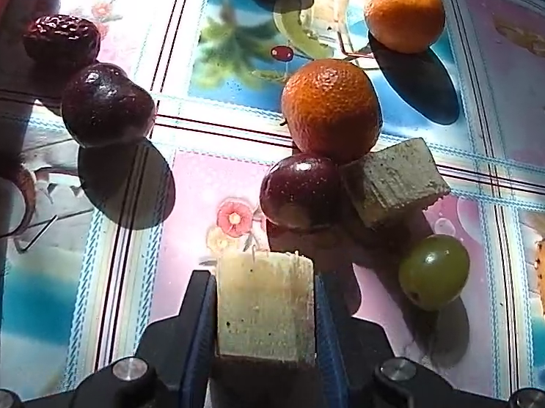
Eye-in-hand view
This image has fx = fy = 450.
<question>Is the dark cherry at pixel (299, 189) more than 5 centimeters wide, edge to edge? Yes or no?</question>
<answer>no</answer>
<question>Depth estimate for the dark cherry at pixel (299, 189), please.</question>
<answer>13.0 centimeters.</answer>
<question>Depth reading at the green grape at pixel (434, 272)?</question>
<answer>The camera is 13.2 centimeters from the green grape at pixel (434, 272).</answer>
